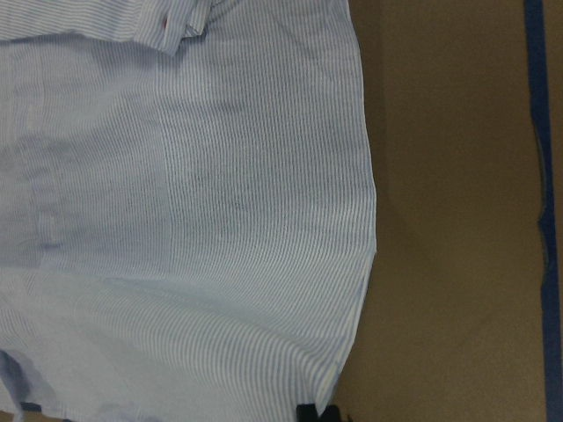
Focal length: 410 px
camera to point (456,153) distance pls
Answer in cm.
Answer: 25.2 cm.
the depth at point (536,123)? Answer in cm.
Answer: 23.8 cm.
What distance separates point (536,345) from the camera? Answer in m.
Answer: 0.253 m.
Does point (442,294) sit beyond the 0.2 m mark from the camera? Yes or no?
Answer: Yes.
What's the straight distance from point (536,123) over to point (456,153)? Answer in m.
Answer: 0.046 m.
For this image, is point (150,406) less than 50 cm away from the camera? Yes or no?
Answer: Yes.
